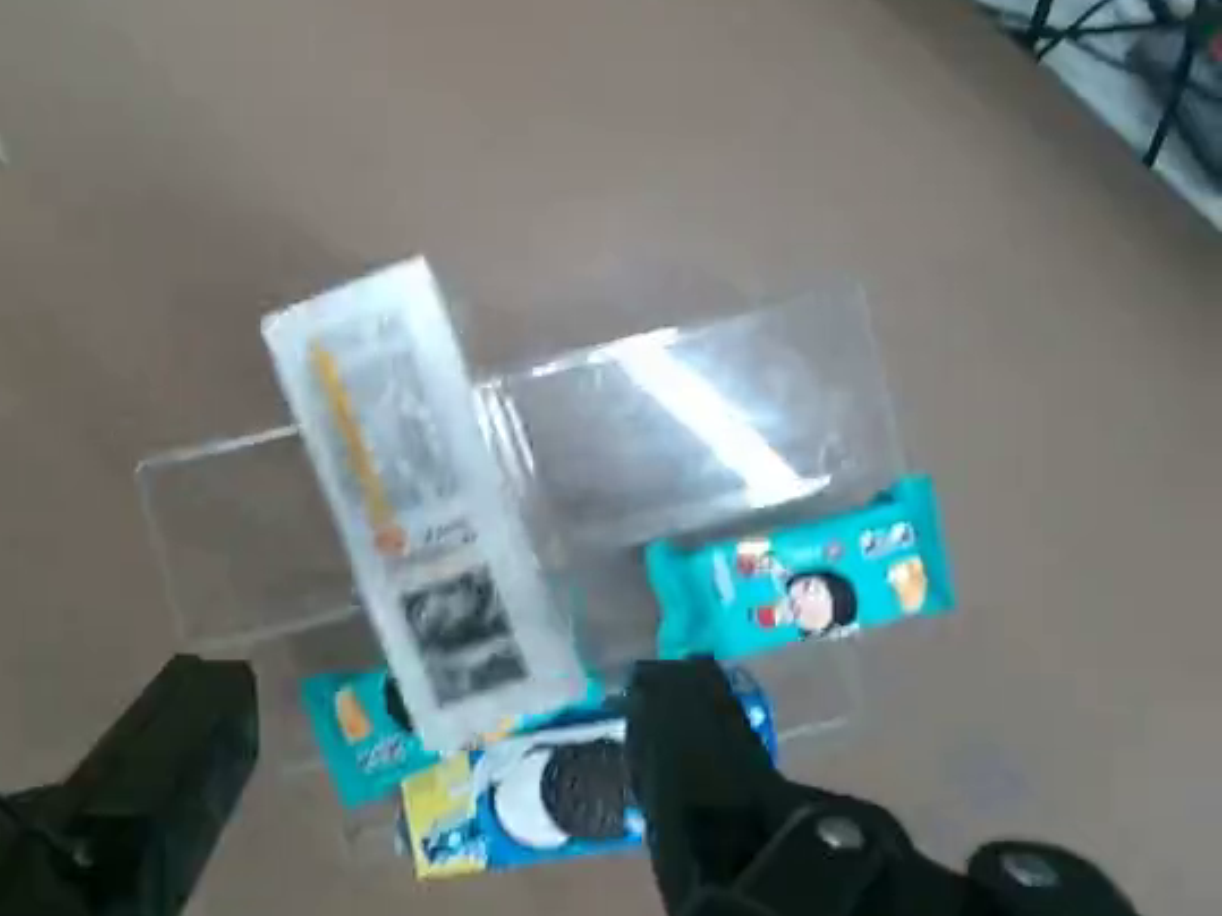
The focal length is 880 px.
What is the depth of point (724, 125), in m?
0.473
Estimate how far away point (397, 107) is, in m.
0.475
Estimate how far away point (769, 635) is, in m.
0.360
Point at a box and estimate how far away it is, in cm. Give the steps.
Pixel: (425, 524)
Opposite edges: (339, 287), (508, 725)
Apparent span = √((508 − 339)² + (725 − 287)²) = 469 px
Physical span ≈ 9.5 cm
Distance = focal length × physical span / apparent span = 880 × 9.5 / 469 = 17.8 cm
